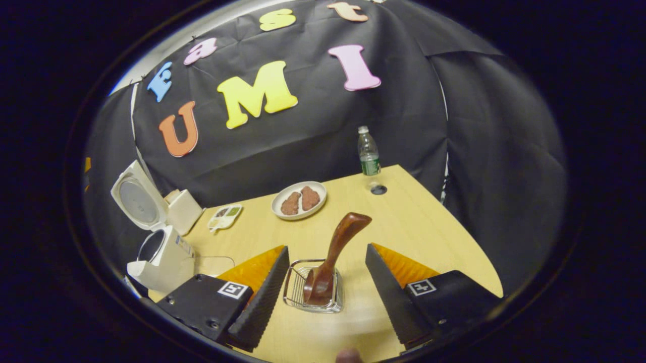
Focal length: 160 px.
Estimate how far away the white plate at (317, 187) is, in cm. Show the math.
Actual size ≈ 20.2 cm
Edges: (272, 211), (326, 190)
Size in pixels = √((326 − 272)² + (211 − 190)²) = 58 px
Depth = focal length × actual size ÷ size in pixels = 160 × 20.2 ÷ 58 = 55.7 cm
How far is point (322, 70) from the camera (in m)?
0.560
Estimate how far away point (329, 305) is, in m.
0.158
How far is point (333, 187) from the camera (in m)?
0.591
